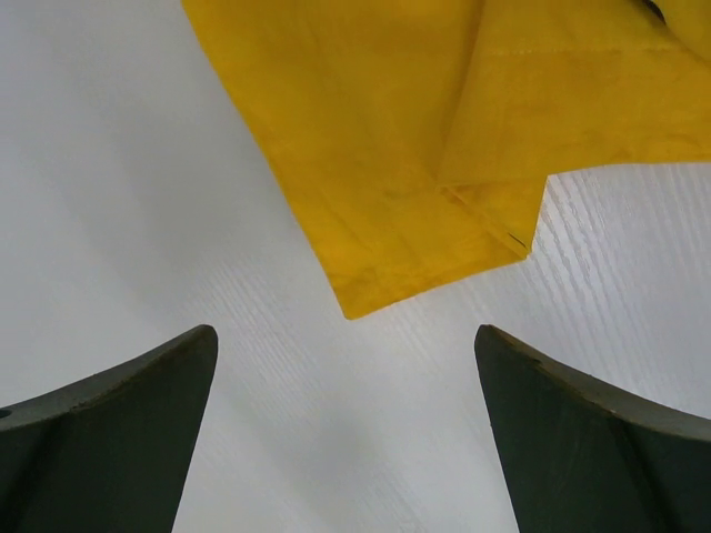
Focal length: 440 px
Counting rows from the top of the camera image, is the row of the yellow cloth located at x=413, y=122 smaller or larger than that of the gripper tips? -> The row number is smaller for the yellow cloth located at x=413, y=122.
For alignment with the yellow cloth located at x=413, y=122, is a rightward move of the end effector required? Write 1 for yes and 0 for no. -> 1
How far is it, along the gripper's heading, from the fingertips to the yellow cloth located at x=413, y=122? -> 7.7 centimeters in the pointing direction.
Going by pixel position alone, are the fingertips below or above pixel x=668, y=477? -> In the camera image, the fingertips are above pixel x=668, y=477.
